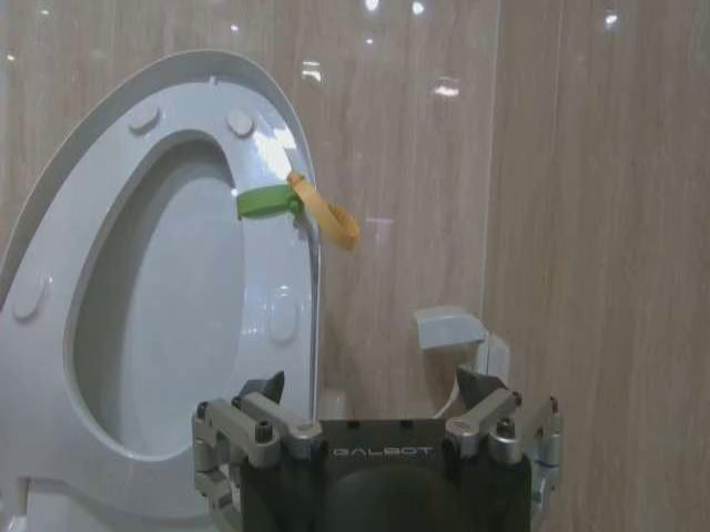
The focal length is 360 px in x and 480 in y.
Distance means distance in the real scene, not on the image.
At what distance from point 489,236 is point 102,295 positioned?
2.074 ft

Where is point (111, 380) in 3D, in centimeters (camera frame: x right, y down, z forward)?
(-30.9, 10.1, 44.4)

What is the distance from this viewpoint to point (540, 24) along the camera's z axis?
0.608 metres

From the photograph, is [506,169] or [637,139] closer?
[637,139]

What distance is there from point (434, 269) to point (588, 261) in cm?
30.3

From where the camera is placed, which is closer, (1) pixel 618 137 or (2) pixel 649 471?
(2) pixel 649 471

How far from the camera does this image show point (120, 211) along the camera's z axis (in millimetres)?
454

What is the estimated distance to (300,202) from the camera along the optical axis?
0.401 metres

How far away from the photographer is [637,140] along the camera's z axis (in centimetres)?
35.6

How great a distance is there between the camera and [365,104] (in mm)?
718

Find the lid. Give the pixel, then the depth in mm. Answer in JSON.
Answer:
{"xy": [166, 94], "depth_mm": 482}

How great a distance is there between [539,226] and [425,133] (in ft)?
0.879

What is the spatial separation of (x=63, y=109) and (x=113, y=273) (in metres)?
0.492

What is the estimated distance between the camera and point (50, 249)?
42.6cm

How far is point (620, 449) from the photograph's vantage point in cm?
33.8

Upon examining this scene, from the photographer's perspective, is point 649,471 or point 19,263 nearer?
point 649,471

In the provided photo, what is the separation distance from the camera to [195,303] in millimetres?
458

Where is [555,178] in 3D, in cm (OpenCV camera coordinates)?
(28.6, -10.2, 51.5)
